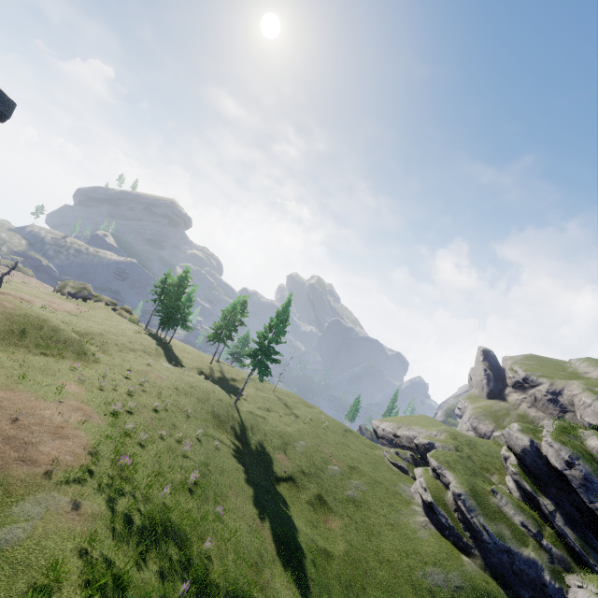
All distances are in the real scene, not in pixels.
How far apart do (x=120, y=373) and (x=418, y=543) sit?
31.7 metres

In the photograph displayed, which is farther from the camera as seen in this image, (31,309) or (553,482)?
(553,482)

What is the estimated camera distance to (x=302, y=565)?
2048cm

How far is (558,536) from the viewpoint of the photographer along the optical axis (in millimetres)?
27844

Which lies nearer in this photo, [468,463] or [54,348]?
[54,348]

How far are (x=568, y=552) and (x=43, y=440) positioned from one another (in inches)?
1634

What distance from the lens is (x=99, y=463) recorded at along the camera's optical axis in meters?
14.9

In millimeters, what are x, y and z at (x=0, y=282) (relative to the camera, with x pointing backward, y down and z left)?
(-30344, -1659, 30296)

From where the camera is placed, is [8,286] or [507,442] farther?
[8,286]

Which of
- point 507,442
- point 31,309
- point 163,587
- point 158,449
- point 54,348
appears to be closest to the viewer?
point 163,587

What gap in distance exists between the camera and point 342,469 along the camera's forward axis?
35.3 m

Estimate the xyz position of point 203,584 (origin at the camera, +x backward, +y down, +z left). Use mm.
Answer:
(-14172, 13530, 4539)

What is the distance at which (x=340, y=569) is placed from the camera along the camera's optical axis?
74.5ft

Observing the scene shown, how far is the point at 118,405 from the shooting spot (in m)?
21.7

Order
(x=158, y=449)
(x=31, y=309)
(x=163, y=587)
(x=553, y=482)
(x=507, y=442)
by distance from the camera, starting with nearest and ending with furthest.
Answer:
(x=163, y=587), (x=158, y=449), (x=31, y=309), (x=553, y=482), (x=507, y=442)

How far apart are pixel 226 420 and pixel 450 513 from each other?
2499cm

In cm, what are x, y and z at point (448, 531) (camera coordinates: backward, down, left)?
(-2936, 2280, -1463)

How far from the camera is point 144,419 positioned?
76.0 ft

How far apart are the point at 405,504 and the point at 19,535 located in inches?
1353

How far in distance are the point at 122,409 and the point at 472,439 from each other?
4742 centimetres

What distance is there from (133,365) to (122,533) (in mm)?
20843

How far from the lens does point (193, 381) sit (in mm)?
35969

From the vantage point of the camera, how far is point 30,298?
4153 centimetres
